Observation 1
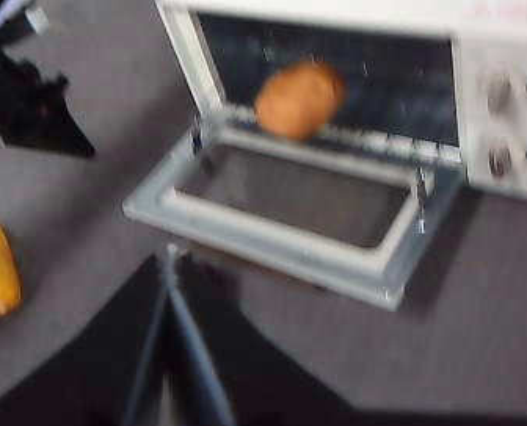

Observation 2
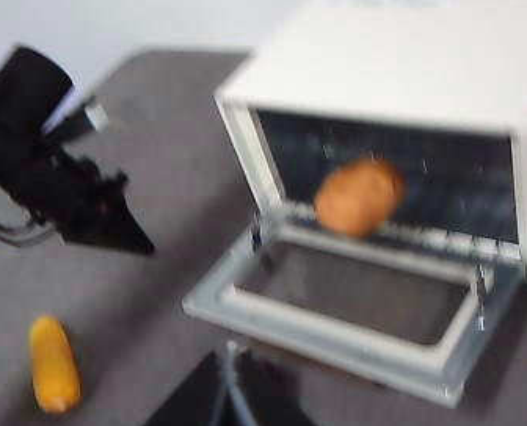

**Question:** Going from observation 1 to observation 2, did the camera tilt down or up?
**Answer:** up

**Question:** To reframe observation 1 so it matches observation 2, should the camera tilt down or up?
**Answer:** up

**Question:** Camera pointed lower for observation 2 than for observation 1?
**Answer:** no

